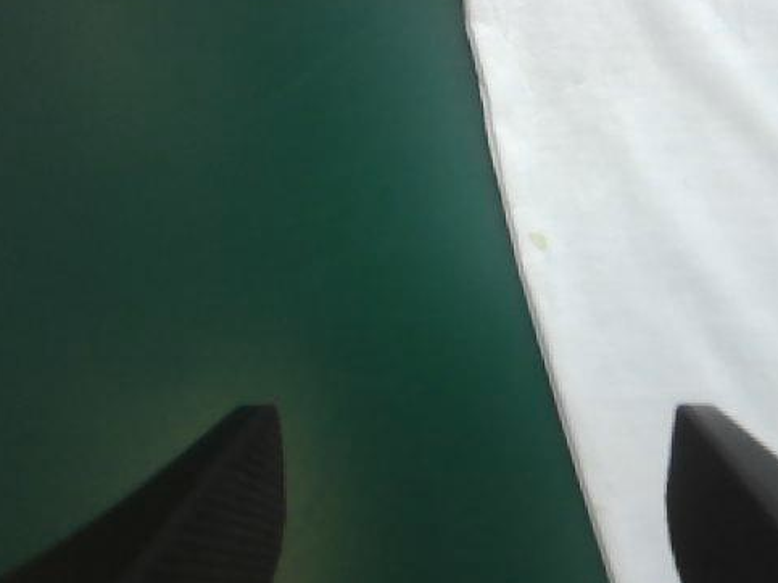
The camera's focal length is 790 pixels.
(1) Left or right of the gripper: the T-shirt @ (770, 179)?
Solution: I'd say right.
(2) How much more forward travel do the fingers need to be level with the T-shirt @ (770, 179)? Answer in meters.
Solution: Approx. 0.114 meters.
